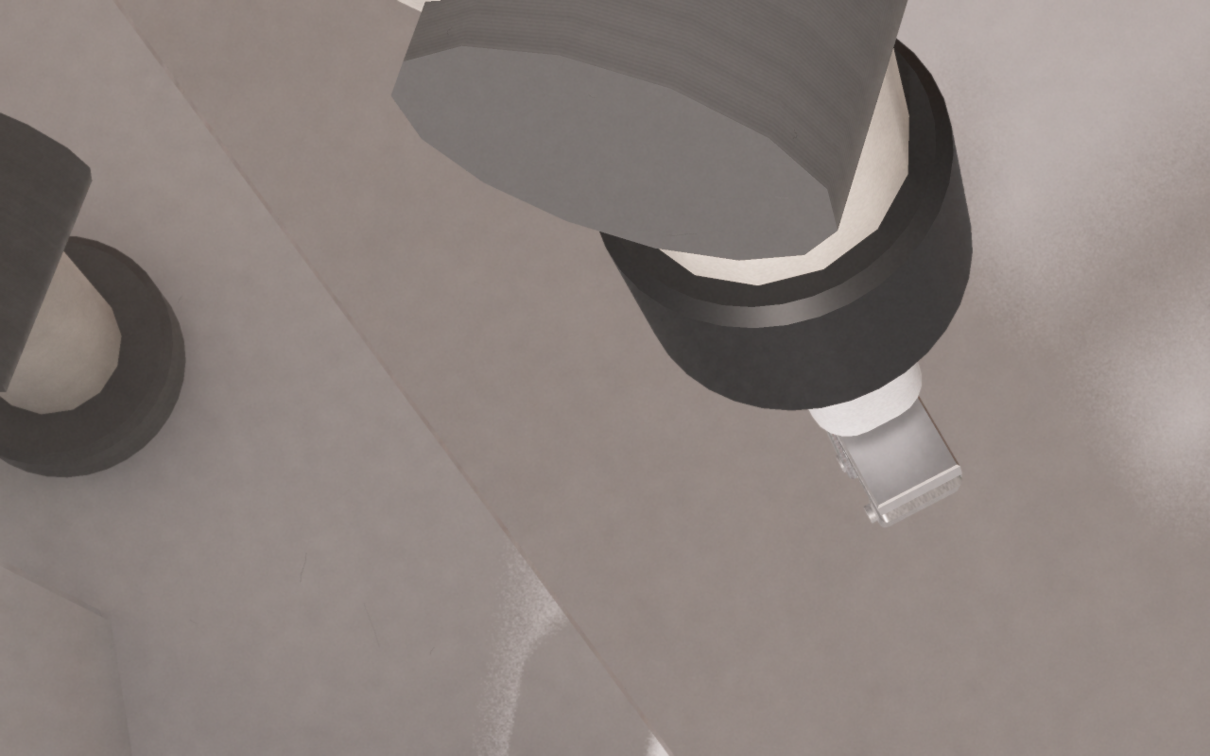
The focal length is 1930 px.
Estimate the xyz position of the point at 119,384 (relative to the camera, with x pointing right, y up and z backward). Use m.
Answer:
(-0.199, -0.003, -0.789)

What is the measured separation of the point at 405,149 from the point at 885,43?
1326mm

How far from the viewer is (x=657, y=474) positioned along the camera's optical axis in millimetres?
1545

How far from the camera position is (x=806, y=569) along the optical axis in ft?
5.016

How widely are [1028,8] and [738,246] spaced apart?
1.393 metres

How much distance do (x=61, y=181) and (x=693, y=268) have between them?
348mm

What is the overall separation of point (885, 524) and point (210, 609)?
42.1 cm

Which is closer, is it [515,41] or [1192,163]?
[515,41]

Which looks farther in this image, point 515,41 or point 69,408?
point 69,408

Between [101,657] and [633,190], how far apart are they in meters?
0.516

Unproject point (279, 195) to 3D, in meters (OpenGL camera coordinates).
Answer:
(-0.270, 0.152, -1.597)

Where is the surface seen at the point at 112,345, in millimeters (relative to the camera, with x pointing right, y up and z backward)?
(-200, 13, -782)

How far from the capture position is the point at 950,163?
37.1 cm

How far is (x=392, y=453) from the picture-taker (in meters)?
0.820

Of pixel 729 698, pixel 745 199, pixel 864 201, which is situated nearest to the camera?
pixel 745 199

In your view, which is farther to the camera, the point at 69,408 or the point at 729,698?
the point at 729,698

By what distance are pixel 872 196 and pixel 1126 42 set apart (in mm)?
1367

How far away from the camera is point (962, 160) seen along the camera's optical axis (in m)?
1.614

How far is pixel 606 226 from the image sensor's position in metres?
0.340

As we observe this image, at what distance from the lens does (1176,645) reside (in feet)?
4.982

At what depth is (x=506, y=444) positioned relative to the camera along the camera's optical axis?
5.083ft

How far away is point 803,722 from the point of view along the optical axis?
1500 mm

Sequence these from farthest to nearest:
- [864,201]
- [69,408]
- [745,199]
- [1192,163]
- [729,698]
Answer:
[1192,163]
[729,698]
[69,408]
[864,201]
[745,199]
